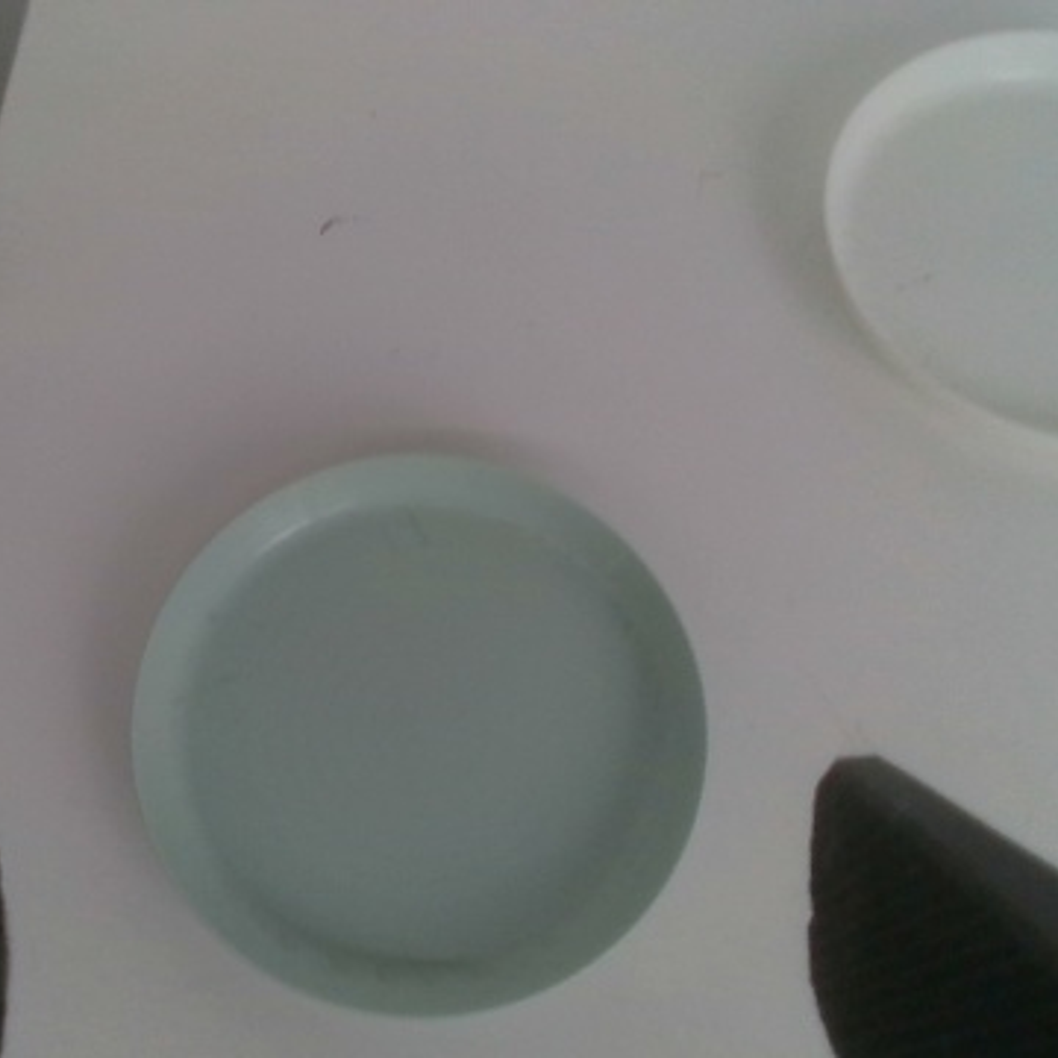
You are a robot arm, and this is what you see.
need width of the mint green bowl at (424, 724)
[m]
Best guess: 0.185 metres.

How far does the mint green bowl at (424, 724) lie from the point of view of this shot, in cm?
Somewhere near 44.6 centimetres.

